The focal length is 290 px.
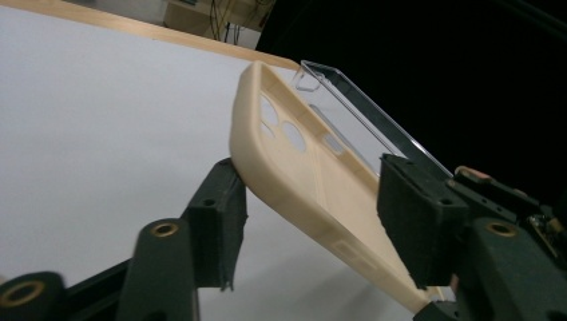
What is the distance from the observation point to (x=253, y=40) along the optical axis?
1.826 metres

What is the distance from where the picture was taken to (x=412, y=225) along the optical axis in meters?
0.081

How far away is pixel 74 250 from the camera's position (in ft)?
0.528

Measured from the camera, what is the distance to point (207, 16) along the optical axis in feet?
4.950

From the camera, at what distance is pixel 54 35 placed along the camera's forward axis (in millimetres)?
289

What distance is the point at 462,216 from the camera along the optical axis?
6.8 cm

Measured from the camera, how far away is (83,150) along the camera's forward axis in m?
0.211

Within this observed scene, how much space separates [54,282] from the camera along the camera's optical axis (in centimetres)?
5.3

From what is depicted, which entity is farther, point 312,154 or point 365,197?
point 365,197

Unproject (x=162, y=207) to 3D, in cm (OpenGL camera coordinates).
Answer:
(-8.8, -3.4, -20.9)

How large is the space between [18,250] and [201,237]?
0.143 m

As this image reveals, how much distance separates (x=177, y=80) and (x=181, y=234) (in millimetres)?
319

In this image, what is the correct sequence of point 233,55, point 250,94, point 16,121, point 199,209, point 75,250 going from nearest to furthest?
point 199,209, point 250,94, point 75,250, point 16,121, point 233,55

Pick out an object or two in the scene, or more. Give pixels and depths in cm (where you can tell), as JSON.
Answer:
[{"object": "clear plastic tray", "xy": [348, 106]}, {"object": "case", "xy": [314, 181], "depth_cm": 14.8}]

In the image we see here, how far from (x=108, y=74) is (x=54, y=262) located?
0.204m

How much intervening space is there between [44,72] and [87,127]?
0.238 feet

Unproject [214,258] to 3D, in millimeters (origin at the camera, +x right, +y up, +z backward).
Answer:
(-17, -24, -72)

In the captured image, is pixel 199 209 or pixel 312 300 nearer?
pixel 199 209
